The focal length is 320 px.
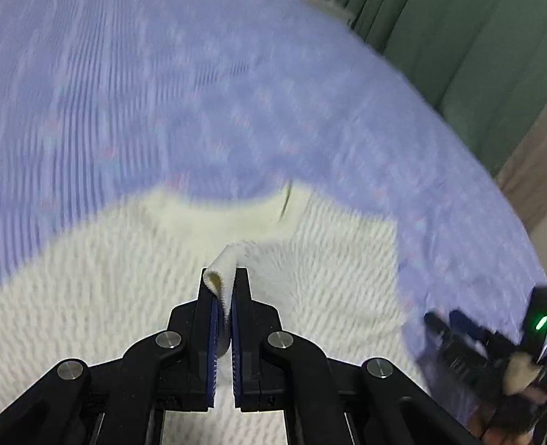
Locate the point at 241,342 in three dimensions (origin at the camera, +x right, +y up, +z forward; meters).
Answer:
(-0.008, -0.031, 0.080)

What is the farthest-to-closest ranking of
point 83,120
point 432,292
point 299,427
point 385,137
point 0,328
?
1. point 385,137
2. point 432,292
3. point 83,120
4. point 0,328
5. point 299,427

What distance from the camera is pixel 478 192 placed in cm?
58.5

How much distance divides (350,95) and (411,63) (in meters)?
1.38

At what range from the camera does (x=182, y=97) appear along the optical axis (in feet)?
1.08

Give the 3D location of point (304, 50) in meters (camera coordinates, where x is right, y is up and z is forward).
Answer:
(0.071, 0.337, 0.573)

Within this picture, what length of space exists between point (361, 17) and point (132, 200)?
211.7cm

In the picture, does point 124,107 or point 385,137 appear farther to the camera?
point 385,137

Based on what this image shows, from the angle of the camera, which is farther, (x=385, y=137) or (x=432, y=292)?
(x=385, y=137)

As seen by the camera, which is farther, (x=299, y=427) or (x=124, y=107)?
(x=124, y=107)

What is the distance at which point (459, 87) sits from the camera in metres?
1.33

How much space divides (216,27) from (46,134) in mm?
389

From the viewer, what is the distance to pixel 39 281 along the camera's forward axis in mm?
163

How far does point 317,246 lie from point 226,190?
0.10 m

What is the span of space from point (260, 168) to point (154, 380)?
277 millimetres

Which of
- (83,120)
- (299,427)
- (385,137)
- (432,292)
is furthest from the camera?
(385,137)

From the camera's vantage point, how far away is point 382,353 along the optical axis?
263 millimetres

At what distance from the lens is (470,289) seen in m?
0.39

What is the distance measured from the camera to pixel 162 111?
302 millimetres

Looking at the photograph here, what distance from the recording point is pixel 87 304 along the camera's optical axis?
6.82 inches

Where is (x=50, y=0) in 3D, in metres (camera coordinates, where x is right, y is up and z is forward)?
(-0.382, 0.396, 0.363)

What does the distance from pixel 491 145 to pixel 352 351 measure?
1.54 metres

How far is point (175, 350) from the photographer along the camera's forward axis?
0.07 m
